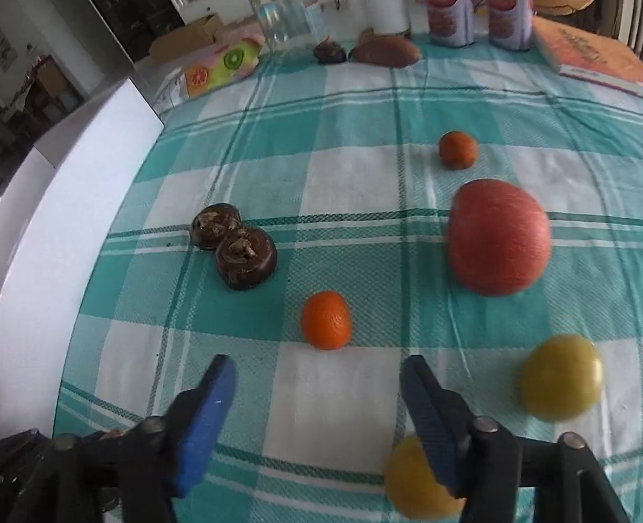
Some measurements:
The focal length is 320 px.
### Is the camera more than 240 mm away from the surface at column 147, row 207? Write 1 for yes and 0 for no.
1

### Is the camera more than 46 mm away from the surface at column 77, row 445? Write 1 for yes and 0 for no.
1

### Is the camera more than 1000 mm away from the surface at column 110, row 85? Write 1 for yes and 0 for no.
1

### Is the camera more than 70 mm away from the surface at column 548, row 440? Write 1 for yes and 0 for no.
1

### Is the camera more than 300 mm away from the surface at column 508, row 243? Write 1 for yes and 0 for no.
0

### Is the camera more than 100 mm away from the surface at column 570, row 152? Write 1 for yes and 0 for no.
1

